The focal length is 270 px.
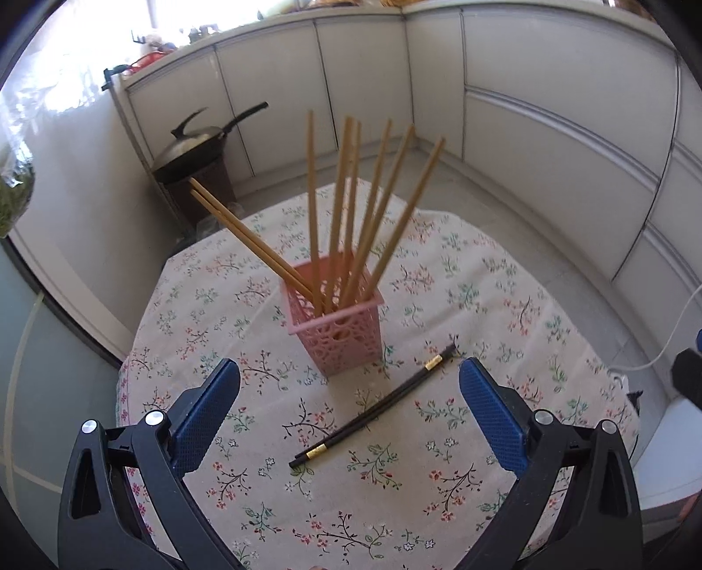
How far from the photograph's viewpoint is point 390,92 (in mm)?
996

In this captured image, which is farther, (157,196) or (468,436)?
(157,196)

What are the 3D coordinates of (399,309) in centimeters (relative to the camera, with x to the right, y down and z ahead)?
(5.7, 2.7, 31.7)

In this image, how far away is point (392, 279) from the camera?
35.0cm

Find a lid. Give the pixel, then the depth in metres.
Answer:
(175, 150), 0.655 metres

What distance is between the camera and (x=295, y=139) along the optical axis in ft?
3.410

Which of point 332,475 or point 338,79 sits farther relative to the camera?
point 338,79

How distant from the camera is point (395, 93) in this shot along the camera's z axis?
100.3 centimetres

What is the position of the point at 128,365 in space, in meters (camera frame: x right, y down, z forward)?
(-0.355, 0.125, 0.309)

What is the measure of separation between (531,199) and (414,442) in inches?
32.18

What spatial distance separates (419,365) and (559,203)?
0.693 meters

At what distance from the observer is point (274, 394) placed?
10.47 inches

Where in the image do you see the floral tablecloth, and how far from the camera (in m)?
(483, 307), 0.299 m

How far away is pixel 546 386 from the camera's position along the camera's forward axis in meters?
0.220

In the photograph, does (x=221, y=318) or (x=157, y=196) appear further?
(x=157, y=196)

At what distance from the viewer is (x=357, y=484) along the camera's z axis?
0.642ft

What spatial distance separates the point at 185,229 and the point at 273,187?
48.4 centimetres

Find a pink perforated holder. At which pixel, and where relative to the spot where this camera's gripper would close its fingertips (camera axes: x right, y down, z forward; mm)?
(340, 327), offset (-8, -2, 88)

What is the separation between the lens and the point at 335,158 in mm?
1169

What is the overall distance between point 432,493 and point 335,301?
0.668ft
